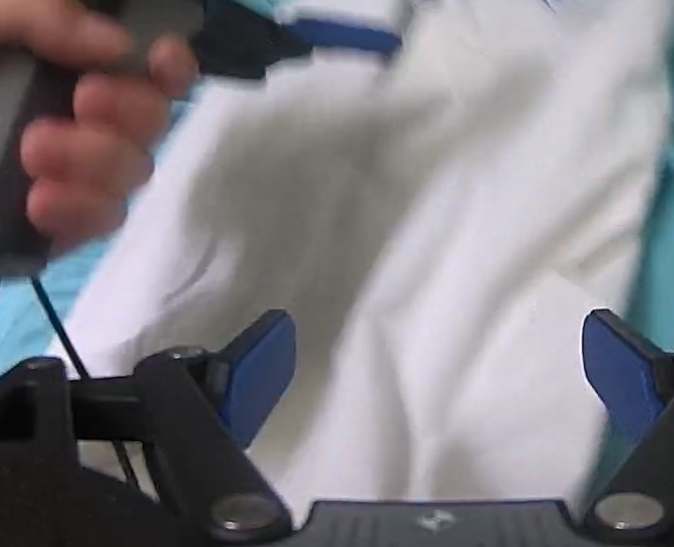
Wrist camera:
1. How far away from the viewer does the point at [159, 120] sit? No need to be exact.
~8 inches.
2. Say which is more distant from the camera: the point at [362, 32] or the point at [535, 393].
The point at [362, 32].
3. What's the as-the-crow-flies distance from the point at [362, 32] to the point at [116, 314]? No need to be exact.
~8 inches.
4. So is the point at [116, 314] further from the camera than 6 inches, would you say?
Yes.
5. depth check: the point at [314, 291] vs the point at [38, 328], which is farther
The point at [38, 328].
